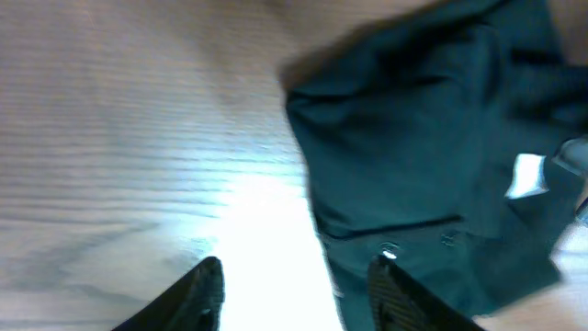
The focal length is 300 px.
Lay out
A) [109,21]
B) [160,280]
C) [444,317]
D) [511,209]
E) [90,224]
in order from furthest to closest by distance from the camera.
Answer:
[511,209], [160,280], [90,224], [109,21], [444,317]

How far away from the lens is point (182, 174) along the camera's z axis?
0.19 meters

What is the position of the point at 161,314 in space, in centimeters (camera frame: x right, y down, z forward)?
(-2.7, 3.0, 5.9)

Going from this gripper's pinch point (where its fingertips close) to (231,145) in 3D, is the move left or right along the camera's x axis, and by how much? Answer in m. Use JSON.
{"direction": "left", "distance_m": 0.041}

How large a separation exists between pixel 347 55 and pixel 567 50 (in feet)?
0.56

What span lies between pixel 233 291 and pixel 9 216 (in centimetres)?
15.1

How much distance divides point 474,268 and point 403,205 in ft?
0.37

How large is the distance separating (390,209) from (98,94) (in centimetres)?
18.9

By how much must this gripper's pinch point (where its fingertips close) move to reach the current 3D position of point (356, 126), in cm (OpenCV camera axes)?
(3.7, -5.7, 8.3)

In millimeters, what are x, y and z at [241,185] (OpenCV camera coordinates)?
(-37, 13, 202)

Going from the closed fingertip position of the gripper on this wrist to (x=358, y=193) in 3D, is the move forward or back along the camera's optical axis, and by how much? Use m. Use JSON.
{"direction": "forward", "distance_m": 0.092}

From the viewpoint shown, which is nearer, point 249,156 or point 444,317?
point 444,317

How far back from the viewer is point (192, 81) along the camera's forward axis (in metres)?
0.18

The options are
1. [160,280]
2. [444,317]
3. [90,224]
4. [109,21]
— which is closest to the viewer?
[444,317]

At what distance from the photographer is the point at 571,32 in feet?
0.70

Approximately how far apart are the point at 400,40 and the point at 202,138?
138mm

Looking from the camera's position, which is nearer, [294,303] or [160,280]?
[160,280]

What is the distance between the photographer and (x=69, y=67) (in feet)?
0.54

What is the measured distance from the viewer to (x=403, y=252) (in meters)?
0.22

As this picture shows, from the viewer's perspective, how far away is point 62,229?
19.0cm

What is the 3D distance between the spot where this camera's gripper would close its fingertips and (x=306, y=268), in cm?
14.7

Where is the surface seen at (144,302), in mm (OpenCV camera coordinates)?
(-112, 100, 218)

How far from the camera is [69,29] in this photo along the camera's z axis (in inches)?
6.22

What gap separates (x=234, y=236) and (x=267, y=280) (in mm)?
48

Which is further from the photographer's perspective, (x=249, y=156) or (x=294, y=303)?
(x=294, y=303)

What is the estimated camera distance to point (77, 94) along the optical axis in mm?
168

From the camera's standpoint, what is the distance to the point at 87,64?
165mm
